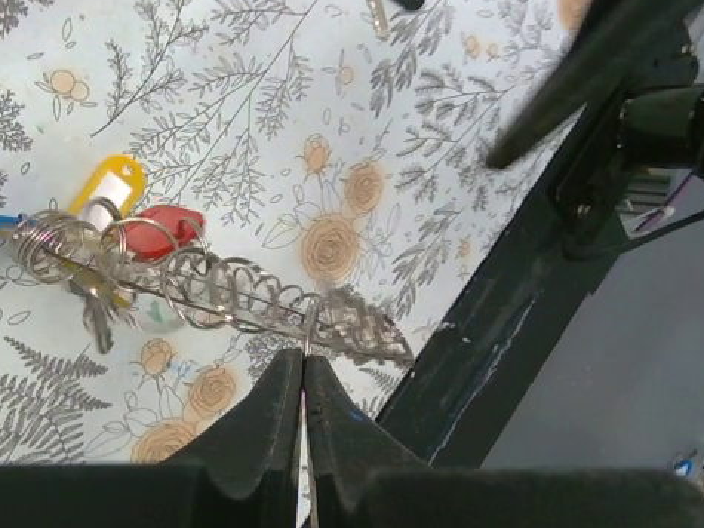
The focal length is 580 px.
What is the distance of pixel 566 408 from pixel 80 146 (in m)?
0.447

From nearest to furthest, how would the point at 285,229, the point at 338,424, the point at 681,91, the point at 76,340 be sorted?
the point at 338,424
the point at 76,340
the point at 285,229
the point at 681,91

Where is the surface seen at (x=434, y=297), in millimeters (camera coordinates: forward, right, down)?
(400, 56, 23)

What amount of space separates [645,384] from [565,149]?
0.283 meters

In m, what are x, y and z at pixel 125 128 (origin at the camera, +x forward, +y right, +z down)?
(0.265, -0.105, -0.063)

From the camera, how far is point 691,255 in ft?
1.969

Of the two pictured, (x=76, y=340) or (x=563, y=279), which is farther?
(x=563, y=279)

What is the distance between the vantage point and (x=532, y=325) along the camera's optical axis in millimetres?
469

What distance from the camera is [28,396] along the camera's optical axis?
25.7 centimetres

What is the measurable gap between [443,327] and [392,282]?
0.208 ft

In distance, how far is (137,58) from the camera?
0.263m

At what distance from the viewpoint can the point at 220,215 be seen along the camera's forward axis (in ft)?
0.983

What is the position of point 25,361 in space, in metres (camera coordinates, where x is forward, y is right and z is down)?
(0.255, -0.150, 0.045)

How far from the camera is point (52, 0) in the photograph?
0.240 meters

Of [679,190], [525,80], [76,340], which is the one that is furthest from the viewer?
[679,190]

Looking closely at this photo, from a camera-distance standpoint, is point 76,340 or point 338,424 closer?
point 338,424

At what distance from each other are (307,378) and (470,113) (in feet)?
1.013

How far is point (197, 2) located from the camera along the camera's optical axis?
276 millimetres

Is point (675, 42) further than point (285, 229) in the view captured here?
Yes

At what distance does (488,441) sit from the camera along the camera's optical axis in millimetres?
463

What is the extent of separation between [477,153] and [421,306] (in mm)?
109

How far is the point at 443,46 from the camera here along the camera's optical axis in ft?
1.208

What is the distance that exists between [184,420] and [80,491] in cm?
29.4
